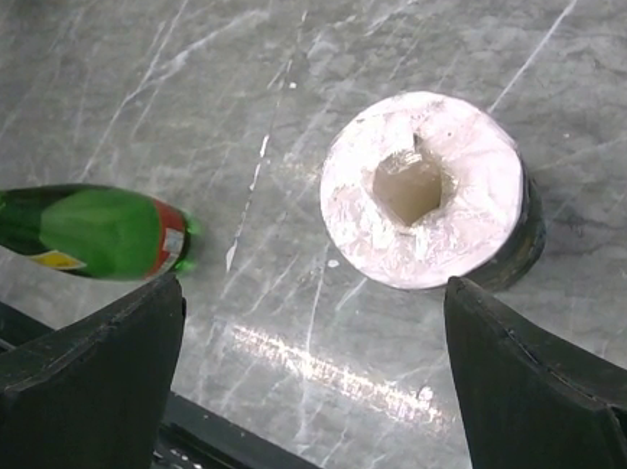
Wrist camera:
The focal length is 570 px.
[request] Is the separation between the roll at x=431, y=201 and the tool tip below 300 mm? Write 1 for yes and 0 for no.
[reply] 1
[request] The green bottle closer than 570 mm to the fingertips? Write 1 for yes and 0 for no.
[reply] 1
